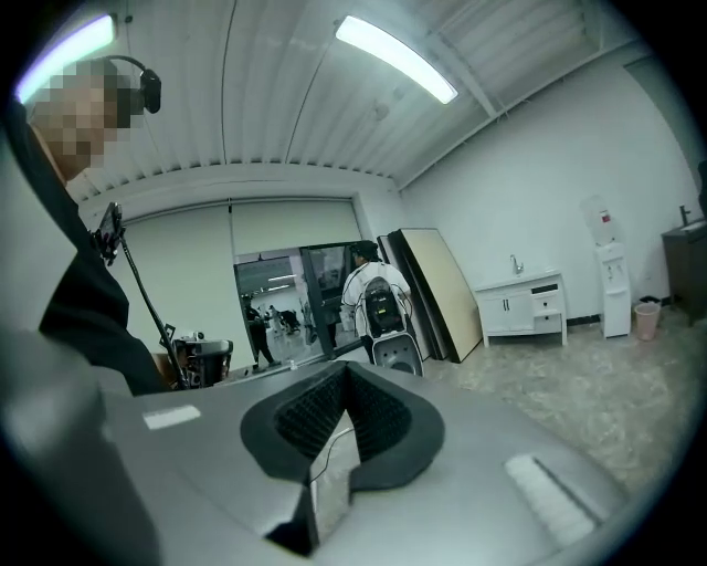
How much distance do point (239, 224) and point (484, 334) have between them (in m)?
3.387

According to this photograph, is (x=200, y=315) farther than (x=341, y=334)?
No

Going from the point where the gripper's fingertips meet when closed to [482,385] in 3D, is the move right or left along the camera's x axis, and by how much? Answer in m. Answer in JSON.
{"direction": "right", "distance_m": 1.249}

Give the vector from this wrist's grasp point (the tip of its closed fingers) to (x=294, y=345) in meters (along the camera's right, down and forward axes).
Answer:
(-0.644, 0.745, 1.735)

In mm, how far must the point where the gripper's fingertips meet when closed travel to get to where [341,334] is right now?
2182

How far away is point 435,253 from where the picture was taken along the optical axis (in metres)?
2.256

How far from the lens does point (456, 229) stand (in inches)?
90.32

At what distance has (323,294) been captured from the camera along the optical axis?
2126 millimetres

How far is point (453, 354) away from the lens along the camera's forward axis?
172.6 cm

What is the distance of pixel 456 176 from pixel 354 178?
63.77 inches

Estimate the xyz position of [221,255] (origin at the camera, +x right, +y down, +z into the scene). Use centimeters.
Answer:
(-146.2, -25.5, 162.2)

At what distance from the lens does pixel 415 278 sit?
2.082m

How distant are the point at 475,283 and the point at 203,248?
368.4 cm

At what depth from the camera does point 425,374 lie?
5.612 feet

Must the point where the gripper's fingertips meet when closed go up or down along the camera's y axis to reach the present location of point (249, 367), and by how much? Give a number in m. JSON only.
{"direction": "down", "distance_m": 0.938}

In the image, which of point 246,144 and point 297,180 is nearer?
point 246,144

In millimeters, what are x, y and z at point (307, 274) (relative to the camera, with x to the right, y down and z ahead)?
(-531, -45, 2080)

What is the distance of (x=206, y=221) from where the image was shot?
1.586 meters

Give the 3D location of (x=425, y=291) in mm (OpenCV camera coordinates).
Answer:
(966, 165, 1985)

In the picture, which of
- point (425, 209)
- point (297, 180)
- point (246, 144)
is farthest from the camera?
point (425, 209)

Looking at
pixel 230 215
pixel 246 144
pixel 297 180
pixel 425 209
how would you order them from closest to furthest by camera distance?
pixel 246 144
pixel 230 215
pixel 297 180
pixel 425 209

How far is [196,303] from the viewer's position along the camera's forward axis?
1.410 m

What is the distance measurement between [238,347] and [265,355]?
0.316 m

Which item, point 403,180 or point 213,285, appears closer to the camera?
point 213,285

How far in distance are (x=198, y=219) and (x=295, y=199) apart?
4.280ft

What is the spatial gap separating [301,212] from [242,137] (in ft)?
3.875

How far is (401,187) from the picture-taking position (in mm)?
2804
